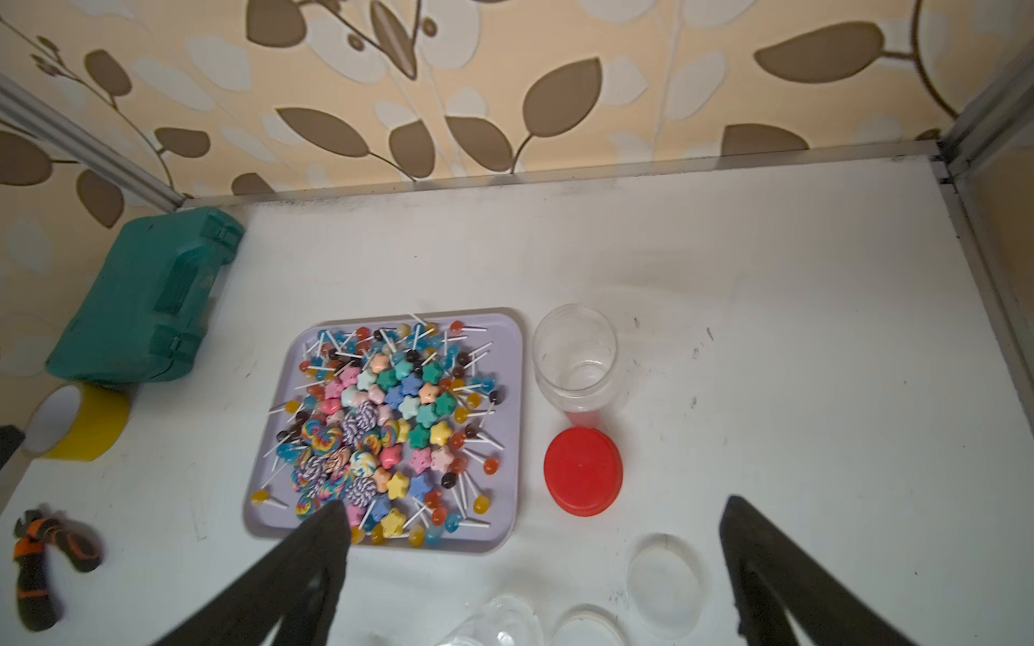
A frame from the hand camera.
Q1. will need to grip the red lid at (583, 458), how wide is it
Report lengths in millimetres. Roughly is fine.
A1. 67 mm

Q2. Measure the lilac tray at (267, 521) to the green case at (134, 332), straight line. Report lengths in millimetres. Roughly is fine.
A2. 312 mm

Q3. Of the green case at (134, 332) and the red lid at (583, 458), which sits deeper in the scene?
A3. the green case

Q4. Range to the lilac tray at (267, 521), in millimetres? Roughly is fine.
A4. 388 mm

